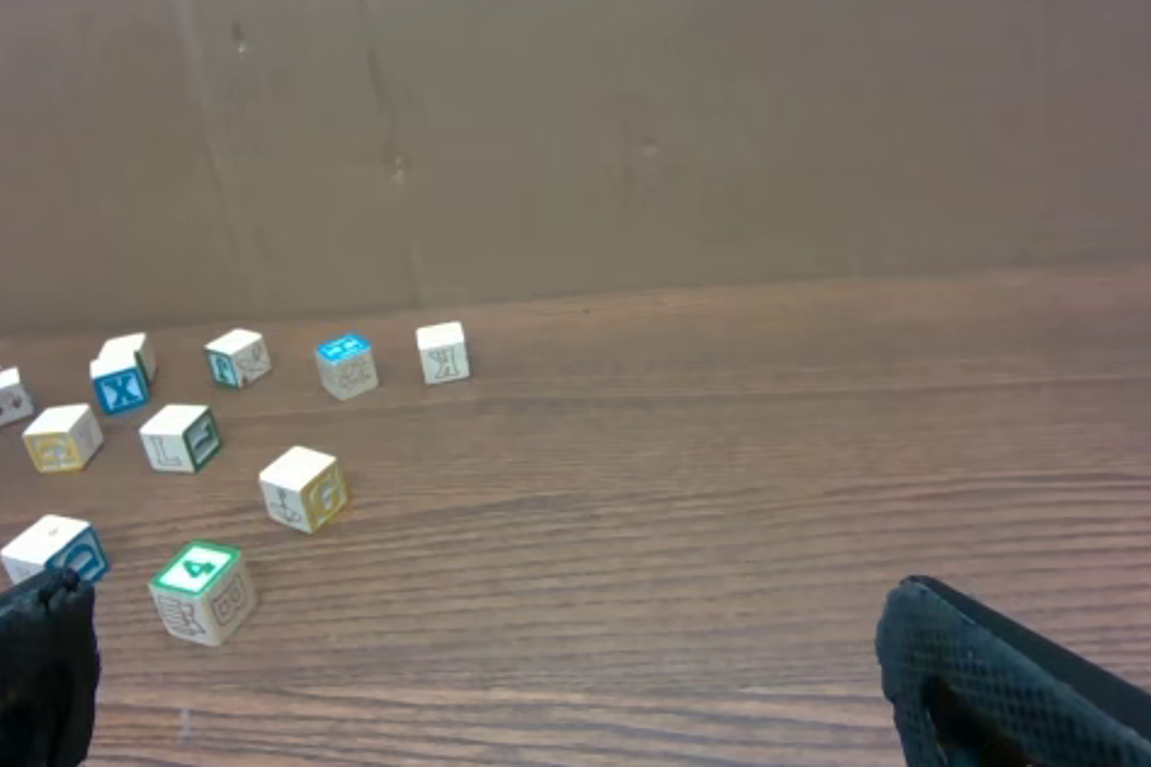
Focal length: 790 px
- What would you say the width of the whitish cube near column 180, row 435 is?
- 0.044 metres.
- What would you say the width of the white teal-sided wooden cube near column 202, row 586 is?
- 0.046 metres.
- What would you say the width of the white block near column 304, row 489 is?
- 0.044 metres.
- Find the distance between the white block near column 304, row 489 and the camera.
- 0.393 metres.
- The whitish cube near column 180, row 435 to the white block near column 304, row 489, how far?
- 0.111 metres.
